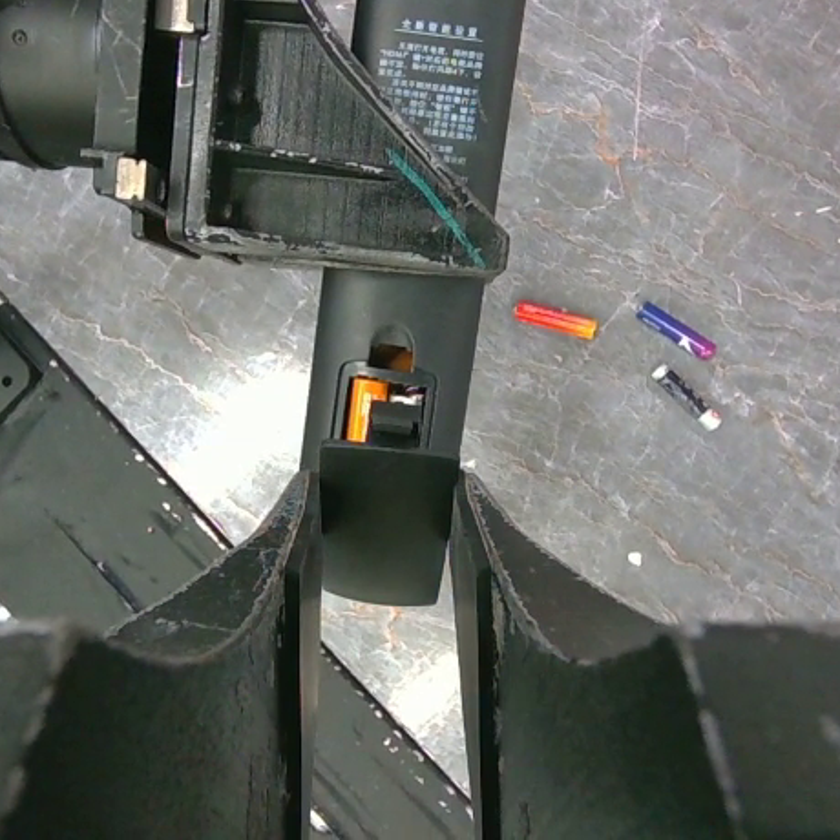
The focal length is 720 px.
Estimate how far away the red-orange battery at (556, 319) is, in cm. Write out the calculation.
Real size: about 4.4 cm
Edges: (515, 308), (596, 331)
Apparent size = sqrt((596 - 515)^2 + (331 - 308)^2) = 84 px
Depth = focal length * real size / apparent size = 720 * 4.4 / 84 = 37.7 cm
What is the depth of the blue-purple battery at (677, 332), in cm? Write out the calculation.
Real size: about 4.4 cm
Edges: (641, 309), (713, 356)
Apparent size = sqrt((713 - 641)^2 + (356 - 309)^2) = 86 px
Depth = focal length * real size / apparent size = 720 * 4.4 / 86 = 36.8 cm
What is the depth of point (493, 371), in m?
0.386
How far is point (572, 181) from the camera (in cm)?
39.1
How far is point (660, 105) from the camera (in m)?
0.390
